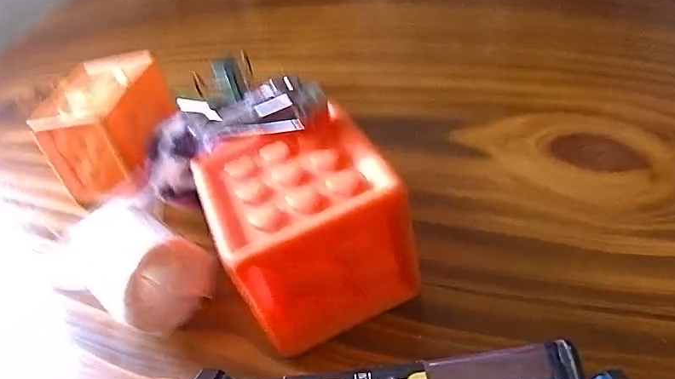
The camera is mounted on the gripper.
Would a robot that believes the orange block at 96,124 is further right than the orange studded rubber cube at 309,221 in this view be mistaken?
yes
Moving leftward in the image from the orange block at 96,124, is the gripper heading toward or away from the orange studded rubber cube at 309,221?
away from
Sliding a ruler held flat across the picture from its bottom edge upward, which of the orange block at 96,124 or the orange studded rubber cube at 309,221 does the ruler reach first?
the orange studded rubber cube
